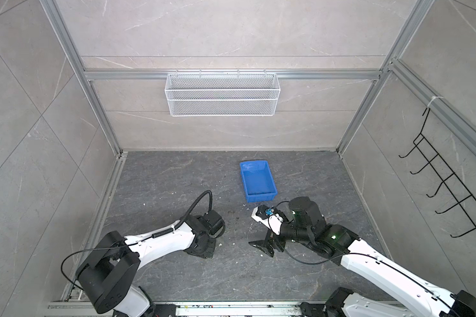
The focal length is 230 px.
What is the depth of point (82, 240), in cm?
97.1
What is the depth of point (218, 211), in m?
1.003
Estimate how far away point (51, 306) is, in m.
0.784
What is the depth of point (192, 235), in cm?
59.5
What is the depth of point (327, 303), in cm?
67.5
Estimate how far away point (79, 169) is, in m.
0.942
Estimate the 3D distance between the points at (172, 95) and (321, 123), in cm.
73.5
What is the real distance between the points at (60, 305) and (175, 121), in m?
0.843
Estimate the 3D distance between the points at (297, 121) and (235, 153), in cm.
34.3
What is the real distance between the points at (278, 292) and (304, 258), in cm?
16.5
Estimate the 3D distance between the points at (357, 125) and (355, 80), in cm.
23.2
